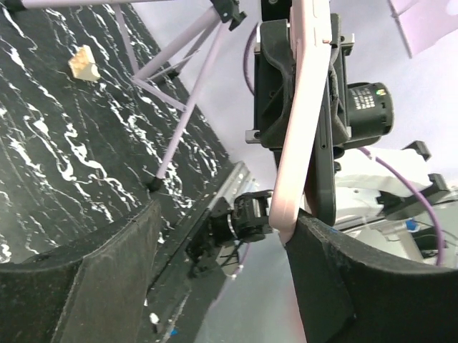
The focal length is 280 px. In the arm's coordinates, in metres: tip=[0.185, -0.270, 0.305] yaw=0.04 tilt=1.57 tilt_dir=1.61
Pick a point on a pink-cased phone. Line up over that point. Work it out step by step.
Pink-cased phone: at (310, 32)
Where the gripper would land: (220, 207)
Gap right in the image ~ -0.030 m (as if seen from straight overhead; perspective puts the point's pixel right of the landing spot)
Gap up in the image ~ 0.045 m
Image right, in the arm's axes = (cos(yaw), sin(yaw)) = (cos(0.04), sin(0.04)) = (0.999, 0.040)
Image up, in the arm's axes = (-sin(yaw), cos(yaw)) = (-0.040, 0.999)
Move = gap right * image right + gap up * image up = -0.030 * (0.999, 0.040) + 0.045 * (-0.040, 0.999) = (-0.032, 0.044) m
Target = tip + move = (0.185, -0.270) + (-0.032, 0.044) = (0.153, -0.226) m
Distance to move = sqrt((-0.032)**2 + 0.044**2) = 0.054 m
Already lined up (within 0.02 m)? 0.054 >= 0.02, so no
